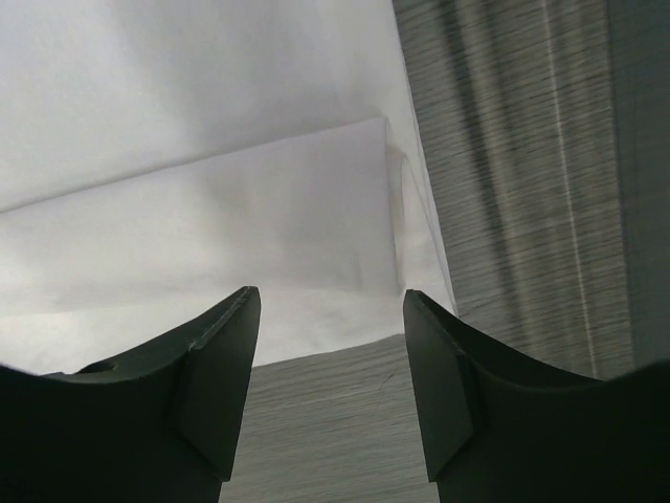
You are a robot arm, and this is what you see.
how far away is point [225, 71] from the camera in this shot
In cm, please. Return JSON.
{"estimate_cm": 15.1}

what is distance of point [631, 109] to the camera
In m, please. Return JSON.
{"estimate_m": 0.149}

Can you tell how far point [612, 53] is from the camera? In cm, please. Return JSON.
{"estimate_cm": 14.2}

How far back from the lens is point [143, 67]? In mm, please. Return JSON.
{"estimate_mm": 152}

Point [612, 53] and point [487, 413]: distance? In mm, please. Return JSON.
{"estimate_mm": 141}

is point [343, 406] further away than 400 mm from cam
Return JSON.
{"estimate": false}

